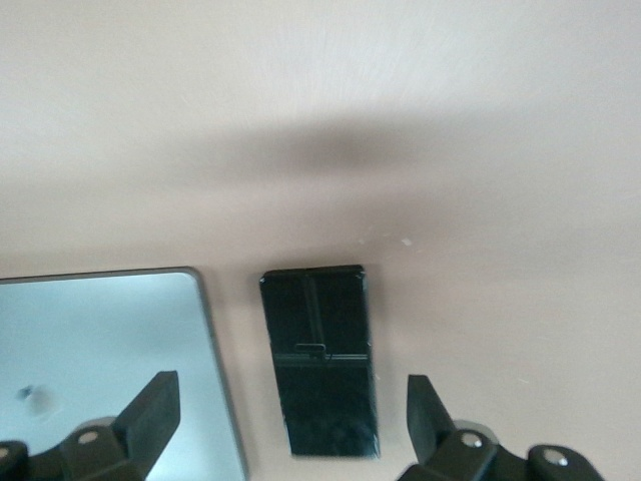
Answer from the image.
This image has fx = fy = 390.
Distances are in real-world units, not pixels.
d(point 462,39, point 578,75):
6.7 centimeters
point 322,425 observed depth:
29.7 centimeters
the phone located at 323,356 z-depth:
28.0 centimeters
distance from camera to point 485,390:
28.6 centimeters
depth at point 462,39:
21.3 centimeters
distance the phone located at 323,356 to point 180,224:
13.7 centimeters
